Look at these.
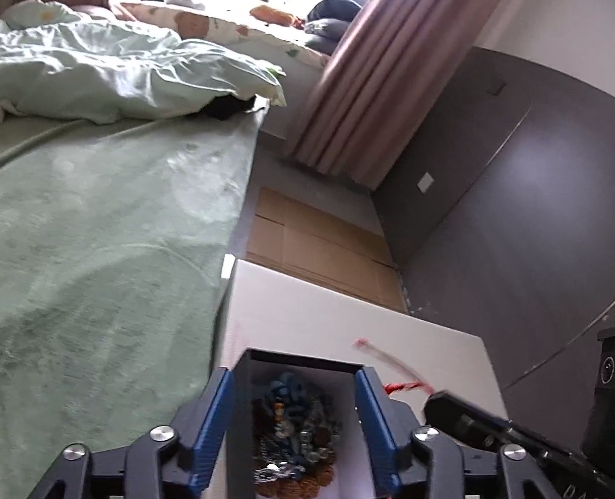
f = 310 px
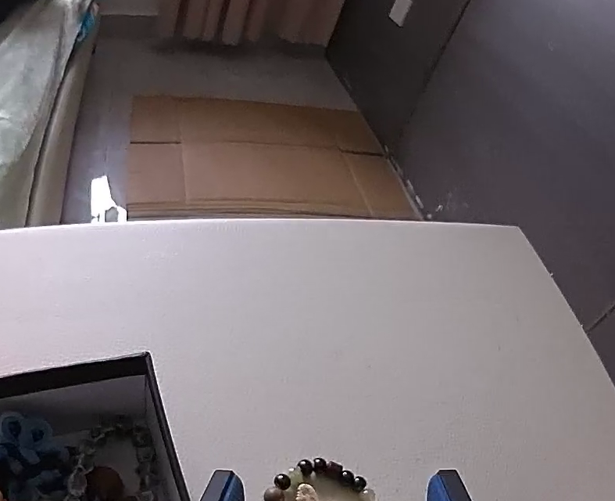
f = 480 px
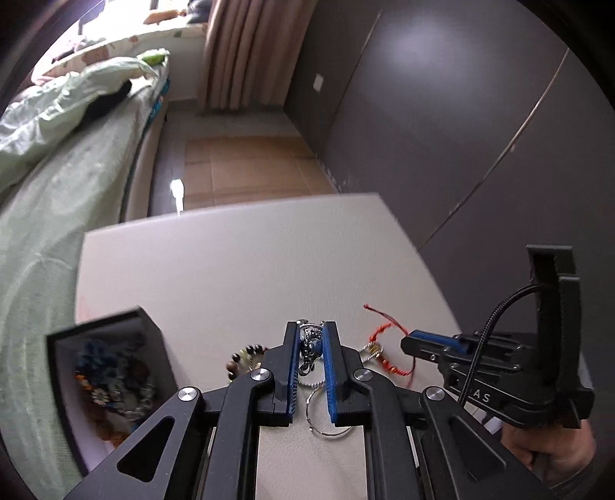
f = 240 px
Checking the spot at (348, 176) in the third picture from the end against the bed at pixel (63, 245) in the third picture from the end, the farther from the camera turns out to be the spot at (348, 176) in the third picture from the end.
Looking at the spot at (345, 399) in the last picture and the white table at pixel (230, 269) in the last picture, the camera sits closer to the spot at (345, 399) in the last picture.
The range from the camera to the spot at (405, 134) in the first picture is 1.6 meters.
